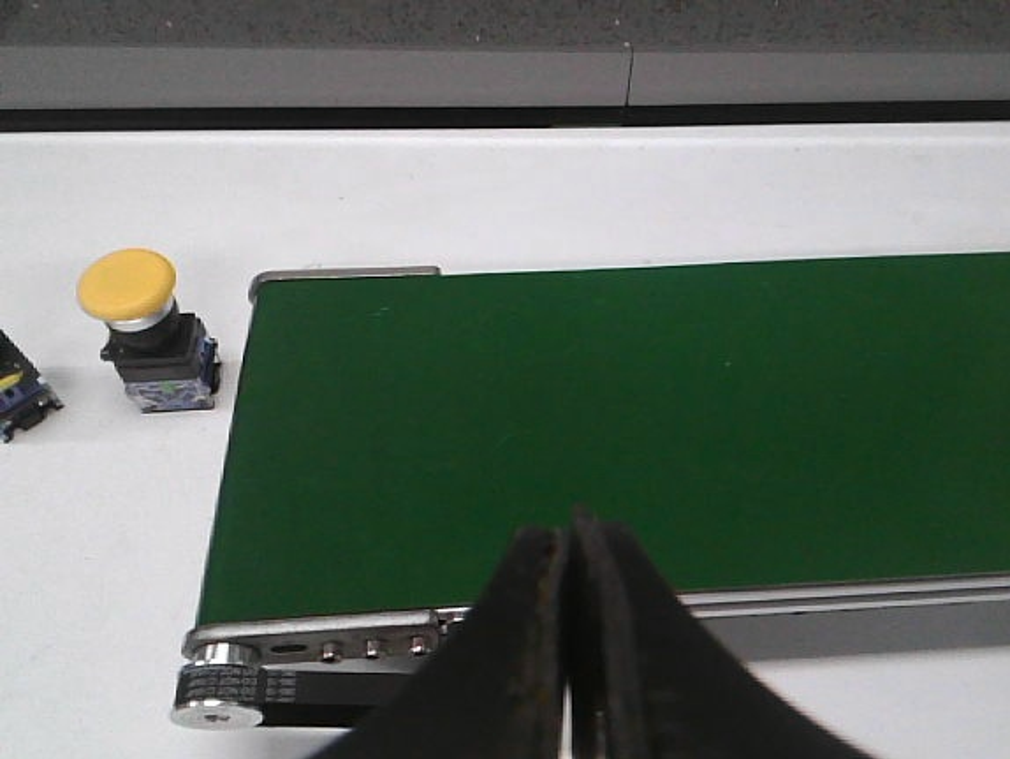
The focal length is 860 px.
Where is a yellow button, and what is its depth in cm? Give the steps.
Position in the image: (127, 286)
Edge pixels: (78, 284), (173, 284)
Size in pixels = 173 - 78 = 95 px
True size ~ 3.8 cm
Depth = focal length * true size / size in pixels = 860 * 3.8 / 95 = 34.4 cm
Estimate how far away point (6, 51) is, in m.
0.489
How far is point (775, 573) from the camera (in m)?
0.295
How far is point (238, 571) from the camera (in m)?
0.290
